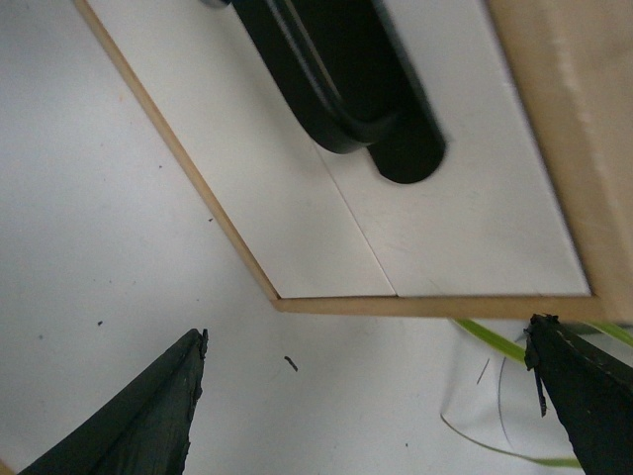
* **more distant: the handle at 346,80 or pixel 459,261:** pixel 459,261
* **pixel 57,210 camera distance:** 206 mm
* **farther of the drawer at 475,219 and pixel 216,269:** pixel 216,269
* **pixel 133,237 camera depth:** 228 mm
